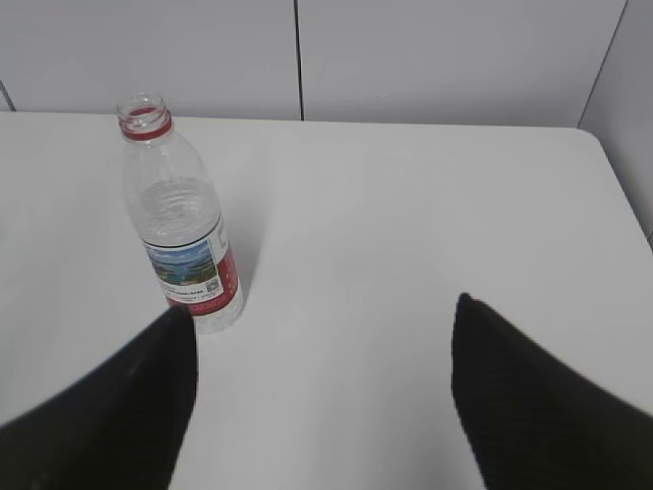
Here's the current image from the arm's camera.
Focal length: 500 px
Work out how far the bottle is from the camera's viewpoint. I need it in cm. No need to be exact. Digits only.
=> 35
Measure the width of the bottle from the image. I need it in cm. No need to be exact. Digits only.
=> 6
